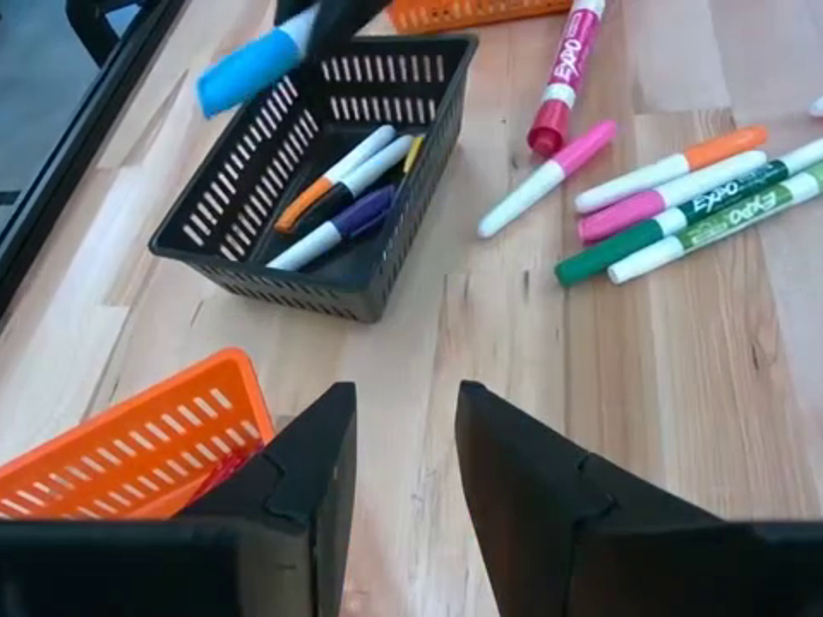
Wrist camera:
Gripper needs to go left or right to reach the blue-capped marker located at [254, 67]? left
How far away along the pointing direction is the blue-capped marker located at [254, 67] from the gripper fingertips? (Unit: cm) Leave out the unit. 9.8
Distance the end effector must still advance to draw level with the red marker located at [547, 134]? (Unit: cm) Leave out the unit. 19.7
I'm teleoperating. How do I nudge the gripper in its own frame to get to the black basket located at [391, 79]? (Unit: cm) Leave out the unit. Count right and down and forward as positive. 0.7, -7.2, 23.3
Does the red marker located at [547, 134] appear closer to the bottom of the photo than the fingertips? no
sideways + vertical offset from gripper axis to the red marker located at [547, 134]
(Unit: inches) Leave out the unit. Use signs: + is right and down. 3.3, -1.8
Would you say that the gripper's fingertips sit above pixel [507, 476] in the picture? yes
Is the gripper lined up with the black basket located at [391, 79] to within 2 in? no
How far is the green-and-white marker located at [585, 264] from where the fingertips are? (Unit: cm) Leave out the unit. 15.7
